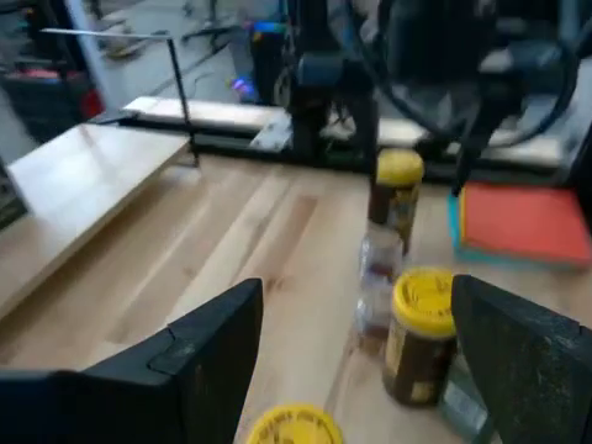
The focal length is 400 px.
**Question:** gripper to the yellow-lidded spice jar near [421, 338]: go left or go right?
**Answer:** right

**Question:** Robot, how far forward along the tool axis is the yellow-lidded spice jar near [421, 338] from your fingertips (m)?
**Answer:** 0.116

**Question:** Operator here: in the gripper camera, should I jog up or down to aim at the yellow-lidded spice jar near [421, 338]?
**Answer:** down

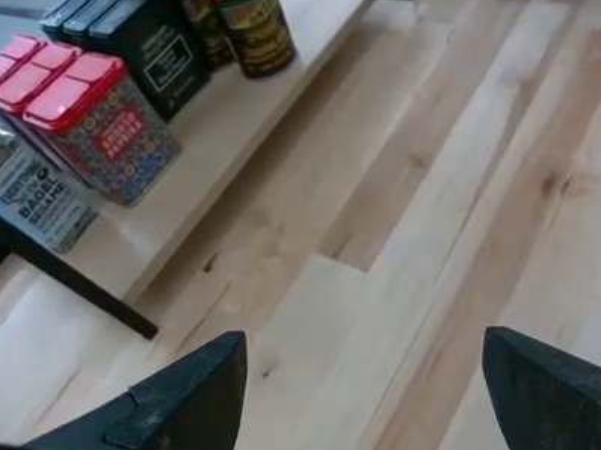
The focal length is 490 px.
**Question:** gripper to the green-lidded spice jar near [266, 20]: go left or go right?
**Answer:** left

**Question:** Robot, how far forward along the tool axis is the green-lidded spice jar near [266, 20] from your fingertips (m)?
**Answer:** 0.302

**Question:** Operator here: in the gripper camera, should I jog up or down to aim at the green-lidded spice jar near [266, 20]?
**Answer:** up

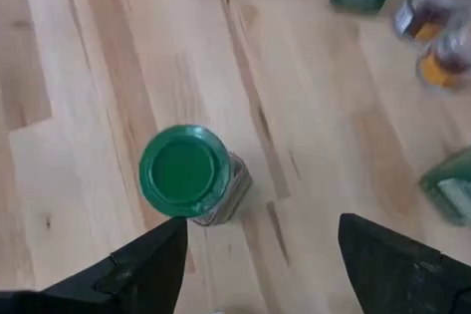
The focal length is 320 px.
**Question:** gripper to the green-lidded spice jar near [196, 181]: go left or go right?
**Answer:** left

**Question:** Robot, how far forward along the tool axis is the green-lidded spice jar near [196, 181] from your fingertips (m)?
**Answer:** 0.041

